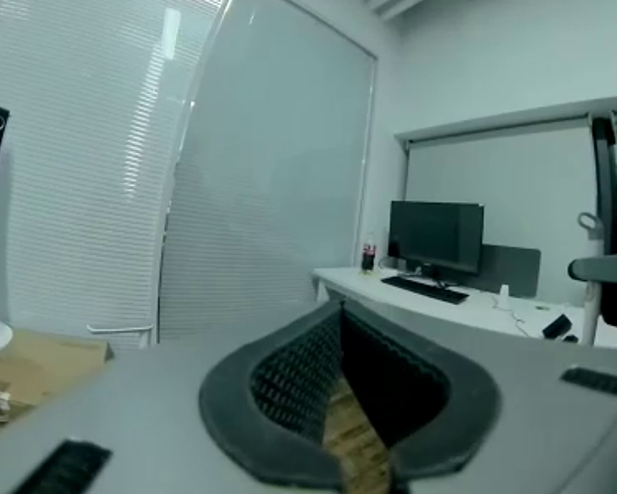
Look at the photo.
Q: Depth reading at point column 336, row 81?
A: 1.35 m
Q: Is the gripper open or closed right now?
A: It looks open, with a gap between its two dark fingers through which a brown, wood-like surface shows.
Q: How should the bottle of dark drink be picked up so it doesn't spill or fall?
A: Grip it gently but firmly around the middle and keep it upright.
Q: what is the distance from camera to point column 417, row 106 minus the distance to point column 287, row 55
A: 0.37 m
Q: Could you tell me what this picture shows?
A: It shows a gripper in the foreground of an office-like room, with a white desk holding a black monitor, a keyboard and a bottle of dark drink, beside large panels along the left wall.
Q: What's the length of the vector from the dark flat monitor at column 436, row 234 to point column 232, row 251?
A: 1.08 m
